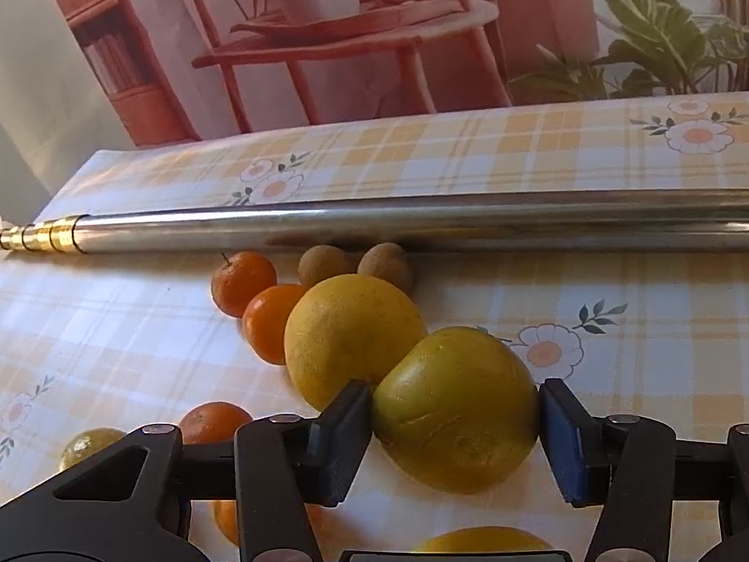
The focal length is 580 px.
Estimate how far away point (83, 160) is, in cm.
110.3
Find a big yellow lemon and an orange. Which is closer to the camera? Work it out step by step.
Big yellow lemon: at (466, 540), depth ≈ 12.9 cm
Orange: at (268, 314), depth ≈ 23.8 cm
Compare the depths: 12.9 < 23.8
Answer: big yellow lemon
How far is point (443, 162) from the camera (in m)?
0.344
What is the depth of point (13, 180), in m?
1.029
